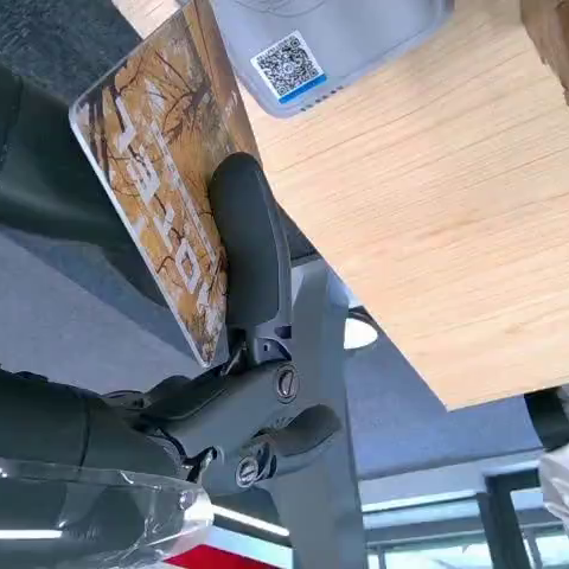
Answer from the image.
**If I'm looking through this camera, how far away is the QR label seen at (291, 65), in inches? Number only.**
8.2

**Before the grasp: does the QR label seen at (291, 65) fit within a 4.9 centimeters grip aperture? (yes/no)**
yes

